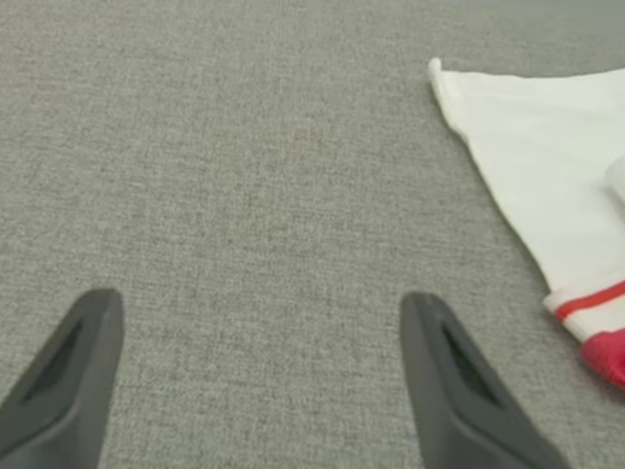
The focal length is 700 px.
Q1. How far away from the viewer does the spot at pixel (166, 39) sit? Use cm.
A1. Close to 27.9 cm.

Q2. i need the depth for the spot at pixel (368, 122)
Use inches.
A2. Approximately 9.8 in.

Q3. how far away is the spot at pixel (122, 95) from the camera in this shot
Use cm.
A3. It's about 24.2 cm away.

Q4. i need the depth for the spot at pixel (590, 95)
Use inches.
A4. 10.9 in from the camera.

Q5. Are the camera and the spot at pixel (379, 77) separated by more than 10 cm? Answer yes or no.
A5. yes

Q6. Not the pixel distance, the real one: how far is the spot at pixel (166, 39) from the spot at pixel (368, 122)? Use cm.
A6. My estimate is 9.2 cm.

